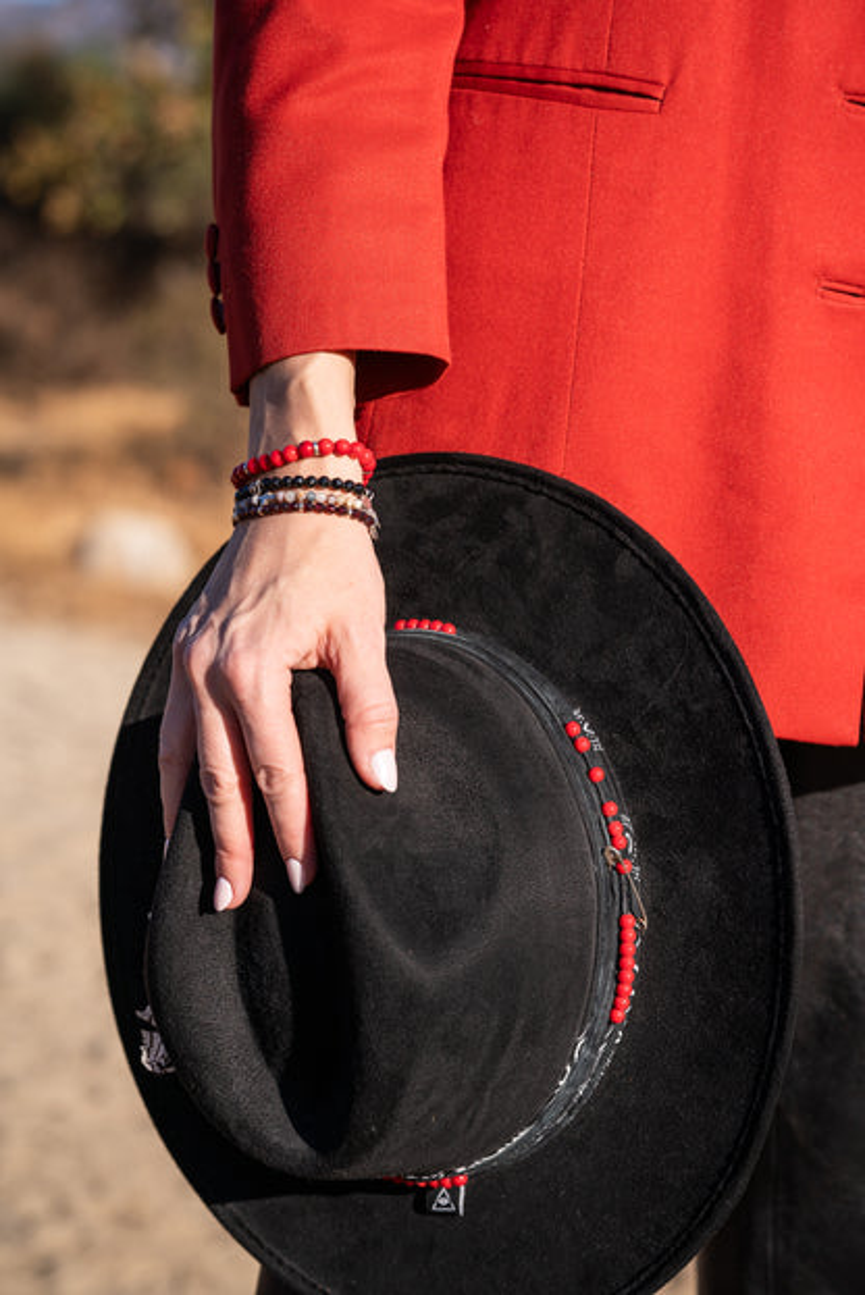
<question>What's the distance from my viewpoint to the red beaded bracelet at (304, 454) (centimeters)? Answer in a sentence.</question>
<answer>The distance between the lens and the red beaded bracelet at (304, 454) is 96.7 cm.</answer>
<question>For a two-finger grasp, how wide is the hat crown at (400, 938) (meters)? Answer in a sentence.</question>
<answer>The width across the hat crown at (400, 938) works out to 0.211 m.</answer>
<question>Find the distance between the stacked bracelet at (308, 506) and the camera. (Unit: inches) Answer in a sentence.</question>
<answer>Measured from the camera, the stacked bracelet at (308, 506) is 37.6 in away.</answer>
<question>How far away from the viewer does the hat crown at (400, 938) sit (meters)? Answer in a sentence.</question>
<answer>Measured from the camera, the hat crown at (400, 938) is 0.913 m away.</answer>
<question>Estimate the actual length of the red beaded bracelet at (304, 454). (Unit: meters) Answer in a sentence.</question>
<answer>Physically, the red beaded bracelet at (304, 454) is about 0.065 m in length.</answer>
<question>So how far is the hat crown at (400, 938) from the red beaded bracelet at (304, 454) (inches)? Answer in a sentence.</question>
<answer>In the real scene, the hat crown at (400, 938) and the red beaded bracelet at (304, 454) are separated by 9.0 in, point to point.</answer>
